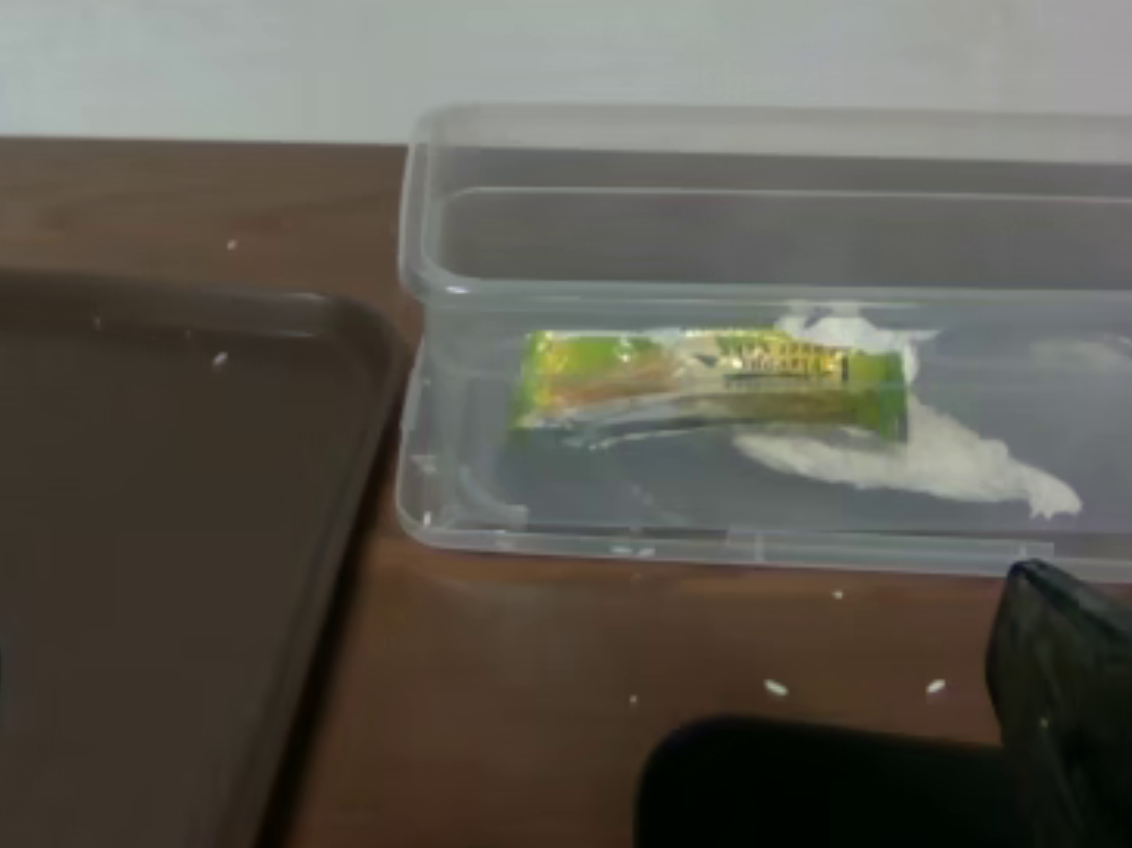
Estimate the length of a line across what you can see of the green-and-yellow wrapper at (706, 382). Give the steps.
Physical size: about 12.8 cm
Edges: (519, 381), (903, 385)
Apparent size = sqrt((903 - 519)^2 + (385 - 381)^2) = 384 px
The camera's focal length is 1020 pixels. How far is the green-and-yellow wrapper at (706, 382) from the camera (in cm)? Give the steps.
Depth = focal length * physical size / apparent size = 1020 * 12.8 / 384 = 34.0 cm
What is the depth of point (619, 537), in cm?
33.6
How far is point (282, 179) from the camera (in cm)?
57.7
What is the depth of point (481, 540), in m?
0.333
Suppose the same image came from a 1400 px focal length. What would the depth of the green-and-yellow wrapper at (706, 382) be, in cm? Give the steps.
Depth = focal length * physical size / apparent size = 1400 * 12.8 / 384 = 46.7 cm
